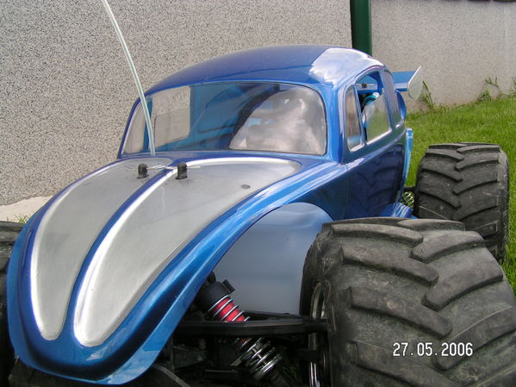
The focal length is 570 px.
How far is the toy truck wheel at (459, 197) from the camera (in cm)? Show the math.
Opposite edges: (496, 144), (496, 259)
Actual size ≈ 16.6 cm
Apparent size = 259 − 144 = 115 px
Distance = focal length × actual size ÷ apparent size = 570 × 16.6 ÷ 115 = 82.3 cm
